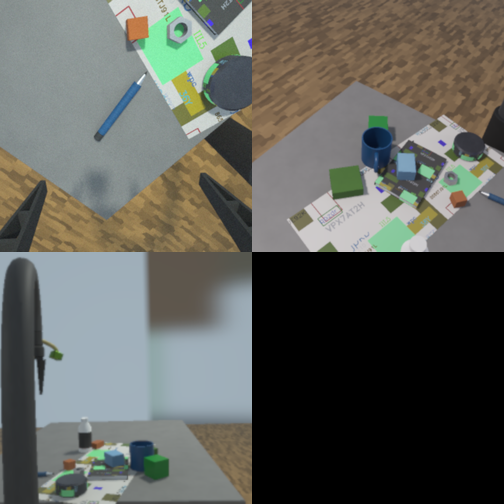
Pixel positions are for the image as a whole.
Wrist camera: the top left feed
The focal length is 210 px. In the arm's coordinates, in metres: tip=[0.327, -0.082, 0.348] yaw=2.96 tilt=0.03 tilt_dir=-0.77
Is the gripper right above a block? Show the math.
Block: pixel (137, 28)
Spot straight below the gripper: (111, 89)
Gap right in the picture: about 0.039 m
Gap up in the picture: about 0.093 m
Picture right, in the arm's axes = (cos(yaw), sin(yaw)) = (cos(2.96), sin(2.96)) = (-0.984, 0.181)
Picture up, in the arm's axes = (-sin(yaw), cos(yaw)) = (-0.181, -0.984)
Move = gap right * picture right + gap up * picture up = 0.039 * (-0.984, 0.181) + 0.093 * (-0.181, -0.984) = (-0.055, -0.084) m
New position = tip + move = (0.327, -0.082) + (-0.055, -0.084) = (0.272, -0.166) m
Length of the move = sqrt((-0.055)^2 + (-0.084)^2) = 0.100 m
Lined up (within 0.02 m)? 0.100 >= 0.02, so no
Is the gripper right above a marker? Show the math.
Marker: pixel (119, 108)
Spot straight below the gripper: (111, 89)
Gap right in the picture: about 0.012 m
Gap up in the picture: about -0.028 m
Picture right, in the arm's axes = (cos(yaw), sin(yaw)) = (cos(2.96), sin(2.96)) = (-0.984, 0.181)
Picture up, in the arm's axes = (-sin(yaw), cos(yaw)) = (-0.181, -0.984)
Move = gap right * picture right + gap up * picture up = 0.012 * (-0.984, 0.181) + (-0.028) * (-0.181, -0.984) = (-0.007, 0.030) m
New position = tip + move = (0.327, -0.082) + (-0.007, 0.030) = (0.320, -0.052) m
Length of the move = sqrt((-0.007)^2 + 0.030^2) = 0.031 m
Lined up (within 0.02 m)? 0.031 >= 0.02, so no
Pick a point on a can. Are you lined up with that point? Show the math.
Can: pixel (234, 82)
Spot straight below the gripper: (111, 89)
Gap right in the picture: about 0.187 m
Gap up in the picture: about 0.011 m
Picture right, in the arm's axes = (cos(yaw), sin(yaw)) = (cos(2.96), sin(2.96)) = (-0.984, 0.181)
Picture up, in the arm's axes = (-sin(yaw), cos(yaw)) = (-0.181, -0.984)
Move = gap right * picture right + gap up * picture up = 0.187 * (-0.984, 0.181) + 0.011 * (-0.181, -0.984) = (-0.186, 0.023) m
New position = tip + move = (0.327, -0.082) + (-0.186, 0.023) = (0.141, -0.059) m
Length of the move = sqrt((-0.186)^2 + 0.023^2) = 0.187 m
Lined up (within 0.02 m)? 0.187 >= 0.02, so no
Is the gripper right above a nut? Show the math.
Nut: pixel (186, 32)
Spot straight below the gripper: (111, 89)
Gap right in the picture: about 0.114 m
Gap up in the picture: about 0.085 m
Picture right, in the arm's axes = (cos(yaw), sin(yaw)) = (cos(2.96), sin(2.96)) = (-0.984, 0.181)
Picture up, in the arm's axes = (-sin(yaw), cos(yaw)) = (-0.181, -0.984)
Move = gap right * picture right + gap up * picture up = 0.114 * (-0.984, 0.181) + 0.085 * (-0.181, -0.984) = (-0.128, -0.063) m
New position = tip + move = (0.327, -0.082) + (-0.128, -0.063) = (0.199, -0.145) m
Length of the move = sqrt((-0.128)^2 + (-0.063)^2) = 0.143 m
Lined up (within 0.02 m)? 0.143 >= 0.02, so no
